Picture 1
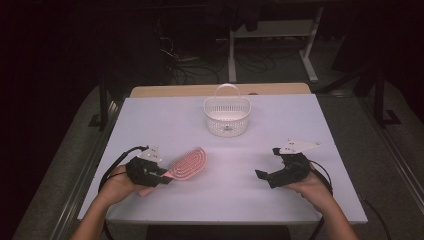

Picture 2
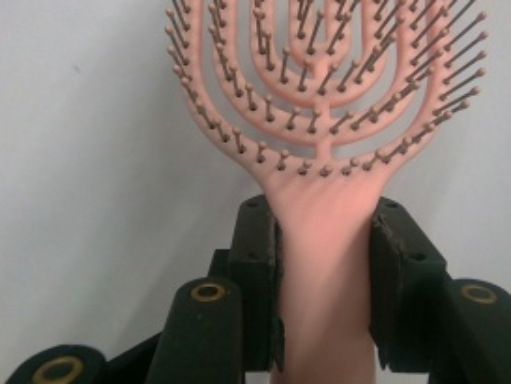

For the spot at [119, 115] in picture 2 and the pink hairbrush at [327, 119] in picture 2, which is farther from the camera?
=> the spot at [119, 115] in picture 2
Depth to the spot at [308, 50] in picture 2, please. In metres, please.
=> 0.081 m
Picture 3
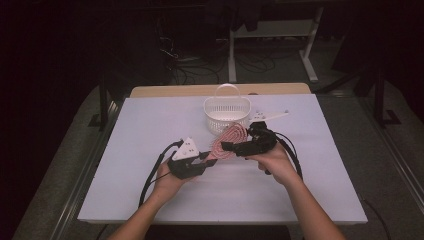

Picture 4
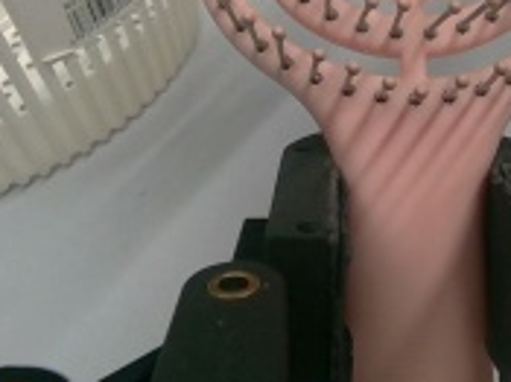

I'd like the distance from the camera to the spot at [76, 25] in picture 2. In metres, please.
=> 0.173 m
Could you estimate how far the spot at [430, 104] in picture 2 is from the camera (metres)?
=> 0.083 m
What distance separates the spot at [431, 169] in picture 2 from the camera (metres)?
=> 0.152 m
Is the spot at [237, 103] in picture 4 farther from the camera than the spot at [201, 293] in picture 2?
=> yes
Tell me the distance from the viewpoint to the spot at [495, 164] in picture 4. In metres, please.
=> 0.088 m
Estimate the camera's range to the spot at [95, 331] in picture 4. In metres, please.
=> 0.196 m
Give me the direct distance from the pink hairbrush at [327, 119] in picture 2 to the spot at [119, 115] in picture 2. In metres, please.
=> 0.104 m
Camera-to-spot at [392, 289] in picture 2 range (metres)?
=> 0.074 m
